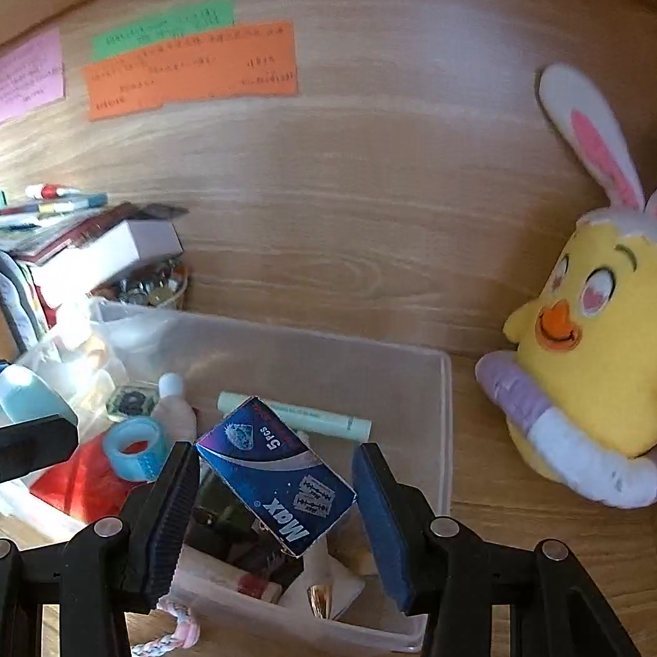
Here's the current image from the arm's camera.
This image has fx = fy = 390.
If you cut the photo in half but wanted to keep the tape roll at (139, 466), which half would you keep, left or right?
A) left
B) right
A

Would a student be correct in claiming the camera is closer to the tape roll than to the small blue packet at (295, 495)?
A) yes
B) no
B

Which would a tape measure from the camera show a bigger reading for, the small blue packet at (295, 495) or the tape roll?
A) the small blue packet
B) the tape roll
B

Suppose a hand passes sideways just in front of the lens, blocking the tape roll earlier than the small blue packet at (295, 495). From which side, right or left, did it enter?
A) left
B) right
A

